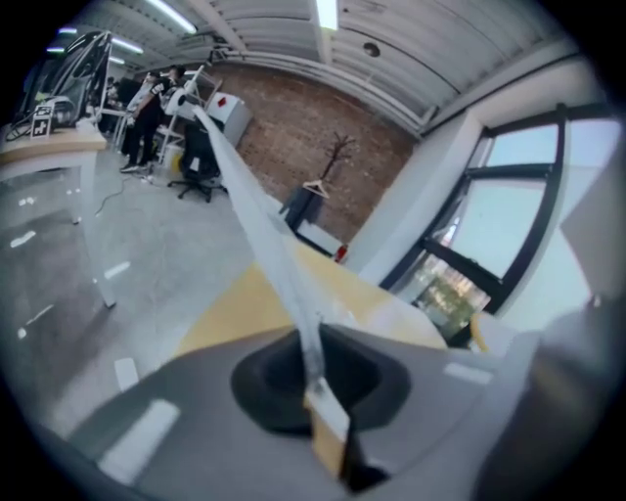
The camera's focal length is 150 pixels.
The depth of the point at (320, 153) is 2.11 meters.
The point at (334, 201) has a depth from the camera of 2.33 meters.
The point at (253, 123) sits 2.02 meters from the camera.
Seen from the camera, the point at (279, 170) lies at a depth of 2.27 meters.
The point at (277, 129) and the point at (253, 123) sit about 0.49 meters from each other.
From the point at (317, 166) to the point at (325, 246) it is 1.34 meters.
